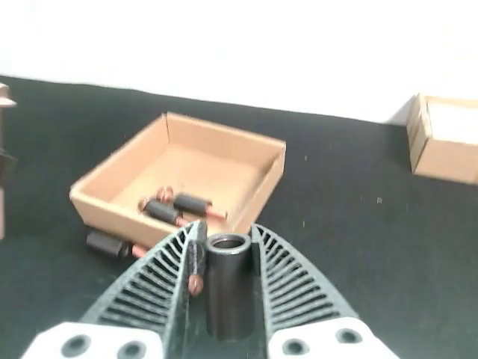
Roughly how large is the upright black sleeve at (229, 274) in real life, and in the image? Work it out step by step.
True size ≈ 4.1 cm
Edge pixels: (229, 233), (229, 340)
Size in pixels = 340 - 233 = 107 px
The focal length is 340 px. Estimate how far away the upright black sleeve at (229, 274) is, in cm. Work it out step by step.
Distance = focal length * true size / size in pixels = 340 * 4.1 / 107 = 13.0 cm
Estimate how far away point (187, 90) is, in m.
0.548
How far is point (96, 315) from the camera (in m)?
0.083
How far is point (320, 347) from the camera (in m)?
0.074
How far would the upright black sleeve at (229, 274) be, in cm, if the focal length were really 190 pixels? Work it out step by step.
Distance = focal length * true size / size in pixels = 190 * 4.1 / 107 = 7.3 cm
